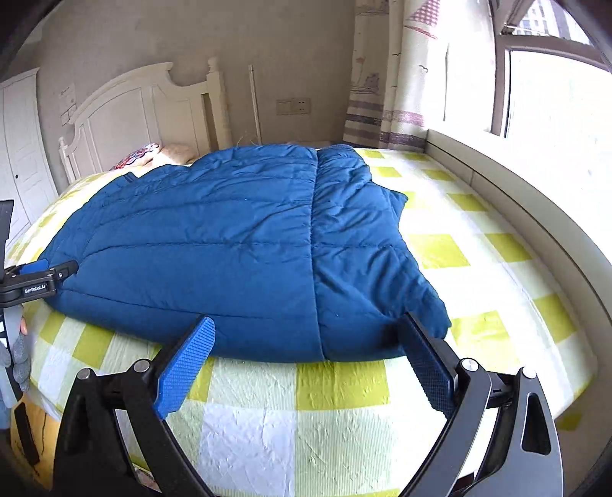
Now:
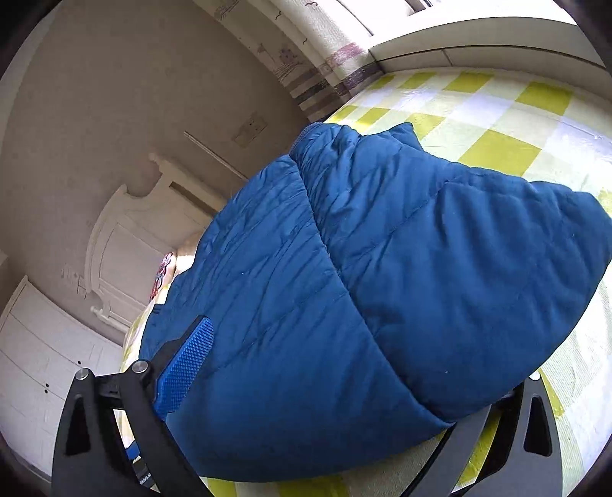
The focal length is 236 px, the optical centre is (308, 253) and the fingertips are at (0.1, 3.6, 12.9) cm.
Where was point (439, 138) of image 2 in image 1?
[415, 217]
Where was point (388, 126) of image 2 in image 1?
[392, 187]
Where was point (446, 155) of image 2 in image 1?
[408, 230]
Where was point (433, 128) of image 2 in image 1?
[418, 209]
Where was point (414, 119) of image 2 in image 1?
[412, 196]
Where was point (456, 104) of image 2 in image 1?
[446, 207]
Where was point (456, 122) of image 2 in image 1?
[435, 217]
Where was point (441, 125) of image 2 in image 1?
[425, 211]
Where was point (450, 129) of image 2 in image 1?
[427, 217]
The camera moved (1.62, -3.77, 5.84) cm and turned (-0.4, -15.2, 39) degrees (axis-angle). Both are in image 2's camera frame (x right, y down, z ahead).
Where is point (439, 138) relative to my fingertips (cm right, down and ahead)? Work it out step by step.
Same point in image 1: (415, 217)
Lens distortion: too large to triangulate
Estimated depth: about 16.5 cm
Right of the camera: about 11.5 cm
Down from the camera: about -10.0 cm
From the fingertips = (right, down, depth) - fingertips = (11.5, -10.0, 16.5) - (0.1, 3.6, 12.9) = (11.4, -13.6, 3.6) cm
Between the fingers? no
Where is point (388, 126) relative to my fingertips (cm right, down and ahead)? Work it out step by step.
Same point in image 1: (392, 187)
Lens distortion: too large to triangulate
Estimated depth: about 23.7 cm
Right of the camera: about 9.4 cm
Down from the camera: about -14.9 cm
From the fingertips = (right, down, depth) - fingertips = (9.4, -14.9, 23.7) - (0.1, 3.6, 12.9) = (9.3, -18.5, 10.8) cm
Between the fingers? no
